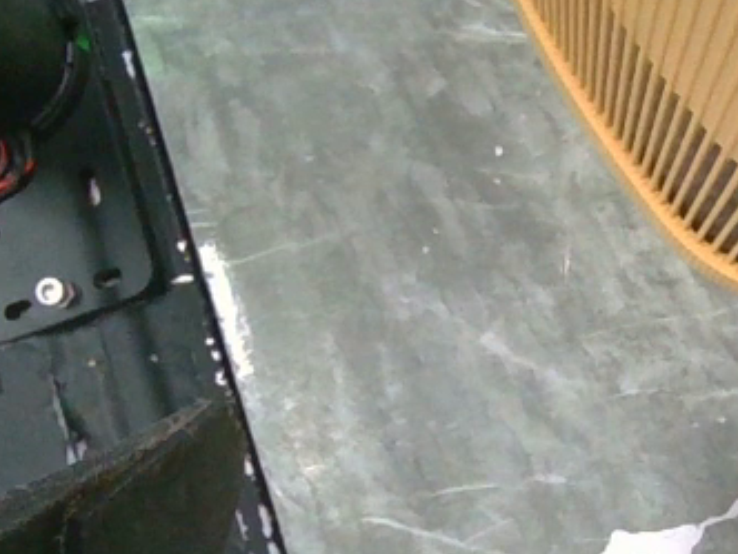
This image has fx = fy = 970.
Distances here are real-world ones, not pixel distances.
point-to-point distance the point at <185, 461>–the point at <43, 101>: 26.8 cm
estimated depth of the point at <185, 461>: 13.5 cm
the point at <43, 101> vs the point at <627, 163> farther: The point at <43, 101>
